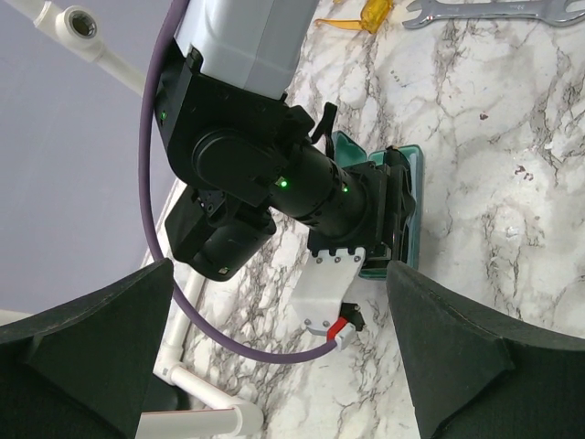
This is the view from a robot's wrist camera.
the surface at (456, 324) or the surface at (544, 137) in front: the surface at (456, 324)
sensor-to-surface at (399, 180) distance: 32.4 centimetres
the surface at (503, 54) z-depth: 41.2 centimetres
